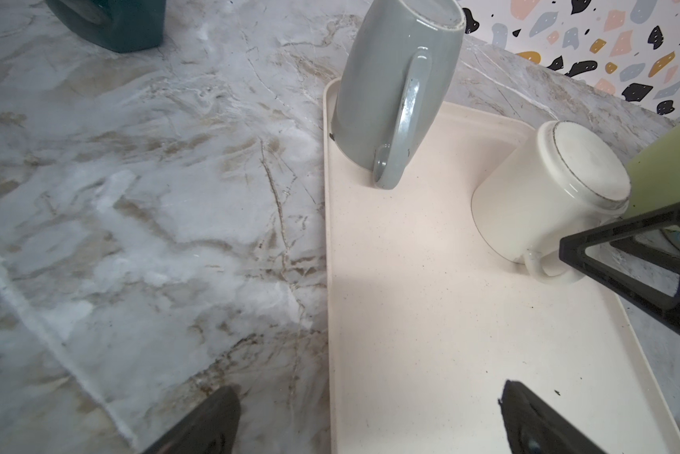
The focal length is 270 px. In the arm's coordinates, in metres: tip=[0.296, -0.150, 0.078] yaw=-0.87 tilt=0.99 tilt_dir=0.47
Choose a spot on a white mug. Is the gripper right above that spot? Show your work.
White mug: at (557, 189)
Going straight down, the gripper lands at: (337, 398)
Gap right in the picture ≈ 0.131 m
Gap up in the picture ≈ 0.117 m
Picture right, in the arm's axes = (cos(yaw), sin(yaw)) = (cos(-0.87), sin(-0.87)) = (0.645, -0.764)
Picture up, in the arm's axes = (-sin(yaw), cos(yaw)) = (0.764, 0.645)
Move = gap right × picture right + gap up × picture up = 0.131 × (0.645, -0.764) + 0.117 × (0.764, 0.645) = (0.174, -0.025) m
Goal = tip + move = (0.296, -0.150) + (0.174, -0.025) = (0.470, -0.175) m
Distance to move = √(0.174² + (-0.025)²) = 0.176 m
Lined up (within 0.02 m)? 0.176 ≥ 0.02, so no
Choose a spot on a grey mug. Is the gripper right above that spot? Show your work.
Grey mug: at (407, 45)
Going straight down, the gripper lands at: (337, 398)
Gap right in the picture ≈ 0.013 m
Gap up in the picture ≈ 0.170 m
Picture right, in the arm's axes = (cos(yaw), sin(yaw)) = (cos(-0.87), sin(-0.87)) = (0.645, -0.764)
Picture up, in the arm's axes = (-sin(yaw), cos(yaw)) = (0.764, 0.645)
Move = gap right × picture right + gap up × picture up = 0.013 × (0.645, -0.764) + 0.170 × (0.764, 0.645) = (0.138, 0.100) m
Goal = tip + move = (0.296, -0.150) + (0.138, 0.100) = (0.434, -0.050) m
Distance to move = √(0.138² + 0.100²) = 0.170 m
Lined up (within 0.02 m)? 0.170 ≥ 0.02, so no
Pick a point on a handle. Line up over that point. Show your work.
Handle: at (393, 154)
Going straight down, the gripper lands at: (337, 398)
Gap right in the picture ≈ 0.021 m
Gap up in the picture ≈ 0.133 m
Picture right, in the arm's axes = (cos(yaw), sin(yaw)) = (cos(-0.87), sin(-0.87)) = (0.645, -0.764)
Picture up, in the arm's axes = (-sin(yaw), cos(yaw)) = (0.764, 0.645)
Move = gap right × picture right + gap up × picture up = 0.021 × (0.645, -0.764) + 0.133 × (0.764, 0.645) = (0.115, 0.070) m
Goal = tip + move = (0.296, -0.150) + (0.115, 0.070) = (0.411, -0.080) m
Distance to move = √(0.115² + 0.070²) = 0.135 m
Lined up to begin with (within 0.02 m)? 0.135 ≥ 0.02, so no
